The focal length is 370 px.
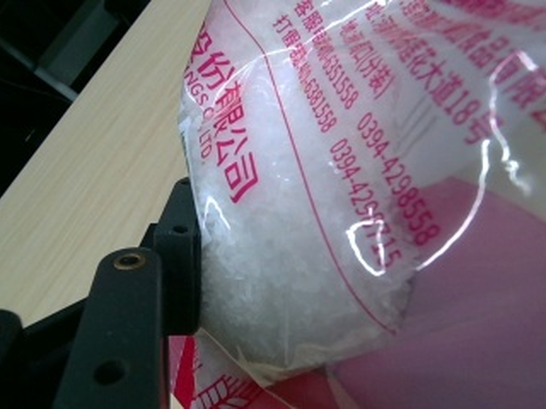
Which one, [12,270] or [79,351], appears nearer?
[79,351]

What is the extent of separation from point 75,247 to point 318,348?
0.277 metres

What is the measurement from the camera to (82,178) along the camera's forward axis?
327 mm

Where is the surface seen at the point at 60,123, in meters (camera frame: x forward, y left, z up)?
(0.408, 0.245, 0.093)

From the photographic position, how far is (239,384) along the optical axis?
80mm

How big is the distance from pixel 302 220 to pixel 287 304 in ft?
0.048

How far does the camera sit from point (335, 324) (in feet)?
0.203

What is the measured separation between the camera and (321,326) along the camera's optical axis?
62 millimetres

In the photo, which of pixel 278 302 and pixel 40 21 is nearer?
pixel 278 302

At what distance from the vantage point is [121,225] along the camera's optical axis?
26.8 centimetres

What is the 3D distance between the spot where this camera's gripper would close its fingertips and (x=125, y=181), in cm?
21.7

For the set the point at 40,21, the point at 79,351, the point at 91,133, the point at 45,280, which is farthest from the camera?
the point at 40,21

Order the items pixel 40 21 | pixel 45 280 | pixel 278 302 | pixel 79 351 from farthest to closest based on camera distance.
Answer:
pixel 40 21 > pixel 45 280 > pixel 278 302 > pixel 79 351

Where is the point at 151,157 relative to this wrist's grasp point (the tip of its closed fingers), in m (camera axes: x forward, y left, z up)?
(0.176, 0.099, 0.039)

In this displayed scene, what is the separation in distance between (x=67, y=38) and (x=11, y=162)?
0.587m

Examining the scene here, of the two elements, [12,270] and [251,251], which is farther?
[12,270]

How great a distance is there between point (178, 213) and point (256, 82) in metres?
0.030

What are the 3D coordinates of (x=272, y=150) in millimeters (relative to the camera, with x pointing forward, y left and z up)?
(65, 0, 9)

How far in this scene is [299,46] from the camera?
72 mm

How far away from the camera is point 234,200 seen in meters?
0.065

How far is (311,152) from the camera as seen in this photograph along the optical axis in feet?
0.210

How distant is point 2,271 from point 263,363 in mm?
361

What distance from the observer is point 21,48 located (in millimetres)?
1306

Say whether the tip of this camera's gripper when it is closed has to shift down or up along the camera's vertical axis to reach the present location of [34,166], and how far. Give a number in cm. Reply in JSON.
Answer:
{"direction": "up", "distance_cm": 4.5}

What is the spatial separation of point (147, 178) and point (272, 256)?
238 mm

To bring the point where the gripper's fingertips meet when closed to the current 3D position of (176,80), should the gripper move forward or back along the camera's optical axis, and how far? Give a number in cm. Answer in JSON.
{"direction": "forward", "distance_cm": 20.8}

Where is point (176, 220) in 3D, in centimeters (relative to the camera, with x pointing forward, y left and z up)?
(6.9, 1.8, -0.3)
